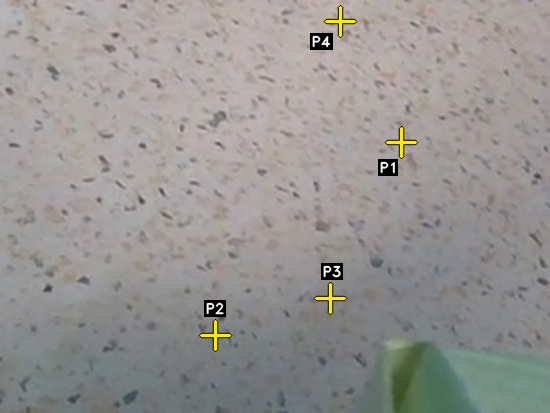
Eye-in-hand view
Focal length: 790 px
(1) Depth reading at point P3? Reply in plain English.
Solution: Looks like 197 mm.
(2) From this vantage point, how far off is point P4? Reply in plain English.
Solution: Point P4 sits about 277 mm away.
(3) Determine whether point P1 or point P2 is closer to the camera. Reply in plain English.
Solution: Pretty sure it's point P2.
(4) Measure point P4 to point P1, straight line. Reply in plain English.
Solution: Around 56 mm.
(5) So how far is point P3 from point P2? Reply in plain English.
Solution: Close to 33 mm.
